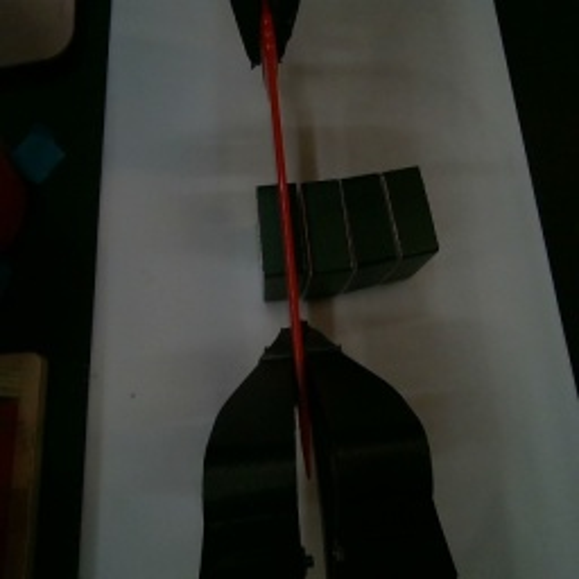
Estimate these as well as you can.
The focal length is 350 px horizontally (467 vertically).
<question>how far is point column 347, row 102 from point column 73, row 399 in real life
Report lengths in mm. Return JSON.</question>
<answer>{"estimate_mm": 184}</answer>
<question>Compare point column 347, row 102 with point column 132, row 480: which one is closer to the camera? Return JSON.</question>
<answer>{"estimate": "point column 132, row 480"}</answer>
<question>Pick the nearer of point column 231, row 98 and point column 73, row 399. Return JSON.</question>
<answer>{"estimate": "point column 73, row 399"}</answer>
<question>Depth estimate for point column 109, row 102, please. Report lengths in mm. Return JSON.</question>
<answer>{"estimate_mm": 189}</answer>
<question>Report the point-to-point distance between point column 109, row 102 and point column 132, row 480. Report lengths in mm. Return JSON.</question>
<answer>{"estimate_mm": 148}</answer>
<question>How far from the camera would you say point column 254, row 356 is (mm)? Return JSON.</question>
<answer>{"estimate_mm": 173}</answer>
